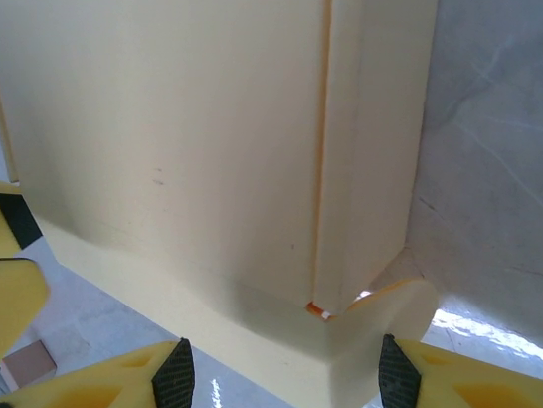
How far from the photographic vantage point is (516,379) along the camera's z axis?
0.066 meters

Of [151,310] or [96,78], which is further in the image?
[151,310]

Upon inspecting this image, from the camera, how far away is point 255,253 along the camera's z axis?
90 mm

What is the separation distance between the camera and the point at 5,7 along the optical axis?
0.397 feet

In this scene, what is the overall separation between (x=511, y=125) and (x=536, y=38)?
18 mm

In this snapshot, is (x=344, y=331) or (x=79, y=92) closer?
(x=344, y=331)

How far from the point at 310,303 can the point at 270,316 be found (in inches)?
0.54

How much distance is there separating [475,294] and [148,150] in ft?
0.304

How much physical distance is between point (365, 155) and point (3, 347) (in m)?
0.117

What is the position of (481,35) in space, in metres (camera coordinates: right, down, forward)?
(0.046, -0.037, 0.084)

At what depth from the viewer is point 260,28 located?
71 mm

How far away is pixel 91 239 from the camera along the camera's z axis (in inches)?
5.71

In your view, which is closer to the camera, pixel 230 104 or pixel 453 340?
pixel 230 104

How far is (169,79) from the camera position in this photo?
0.294 ft

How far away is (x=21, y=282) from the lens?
0.120 meters

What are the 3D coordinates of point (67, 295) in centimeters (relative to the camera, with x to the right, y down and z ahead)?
(-14.2, 6.3, 27.2)

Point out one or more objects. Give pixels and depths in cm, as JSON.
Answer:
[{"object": "paper box", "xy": [183, 122], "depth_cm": 9.2}]

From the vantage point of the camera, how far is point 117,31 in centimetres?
9.4
